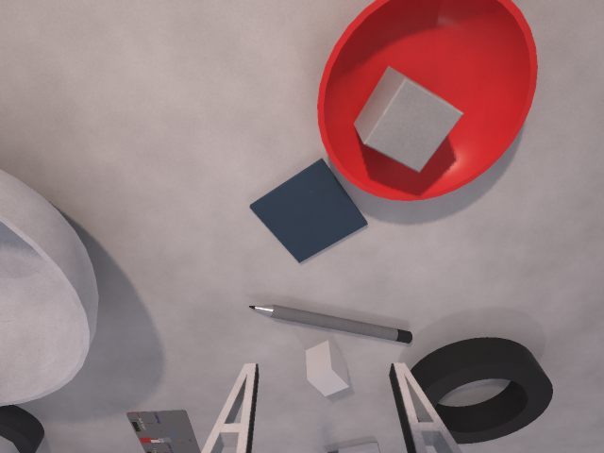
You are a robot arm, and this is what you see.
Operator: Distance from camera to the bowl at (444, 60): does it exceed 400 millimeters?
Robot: No.
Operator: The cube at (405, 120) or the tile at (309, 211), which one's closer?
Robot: The cube.
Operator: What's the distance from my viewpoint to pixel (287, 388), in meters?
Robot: Roughly 0.319 meters.
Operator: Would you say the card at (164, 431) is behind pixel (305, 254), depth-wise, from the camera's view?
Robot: Yes.
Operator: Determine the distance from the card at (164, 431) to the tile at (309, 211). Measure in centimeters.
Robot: Roughly 27.5 centimeters.
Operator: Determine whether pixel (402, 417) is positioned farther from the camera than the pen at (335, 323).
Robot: No.
